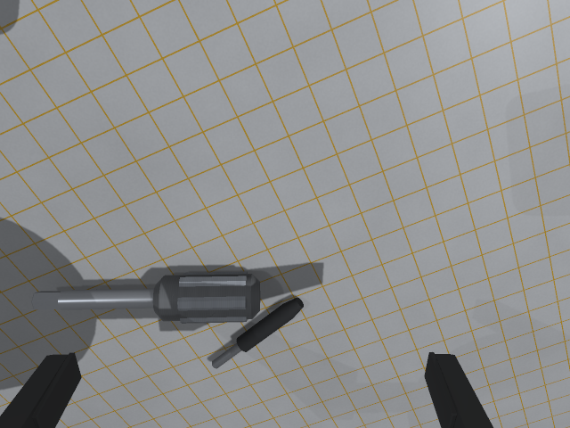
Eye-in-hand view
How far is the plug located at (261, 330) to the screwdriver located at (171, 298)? 4.3 cm
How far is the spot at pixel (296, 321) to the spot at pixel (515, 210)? 10.2 cm
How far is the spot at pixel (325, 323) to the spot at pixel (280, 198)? 6.5 cm
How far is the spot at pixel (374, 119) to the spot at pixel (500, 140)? 4.8 cm
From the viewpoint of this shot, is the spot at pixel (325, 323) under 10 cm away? nope
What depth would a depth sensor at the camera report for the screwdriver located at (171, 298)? 17.1 cm
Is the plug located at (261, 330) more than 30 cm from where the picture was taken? nope
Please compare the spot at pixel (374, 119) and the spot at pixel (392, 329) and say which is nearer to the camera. the spot at pixel (374, 119)
